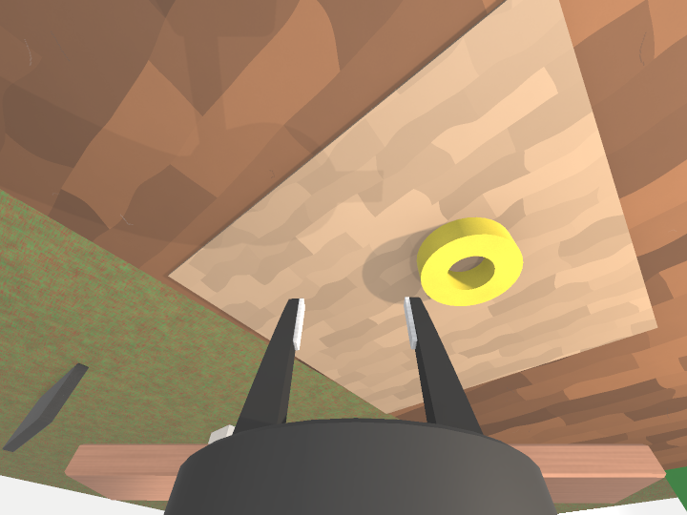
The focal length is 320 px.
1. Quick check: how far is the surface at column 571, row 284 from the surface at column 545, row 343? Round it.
8 cm.
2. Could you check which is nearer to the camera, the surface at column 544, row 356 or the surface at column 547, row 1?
The surface at column 547, row 1.
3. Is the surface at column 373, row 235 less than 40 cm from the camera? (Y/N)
Y.
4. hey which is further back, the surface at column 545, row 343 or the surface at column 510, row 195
The surface at column 545, row 343.
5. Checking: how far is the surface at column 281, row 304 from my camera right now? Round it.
28 cm.
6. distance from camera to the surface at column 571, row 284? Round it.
25 cm.
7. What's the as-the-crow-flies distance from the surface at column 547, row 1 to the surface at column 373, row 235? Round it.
15 cm.
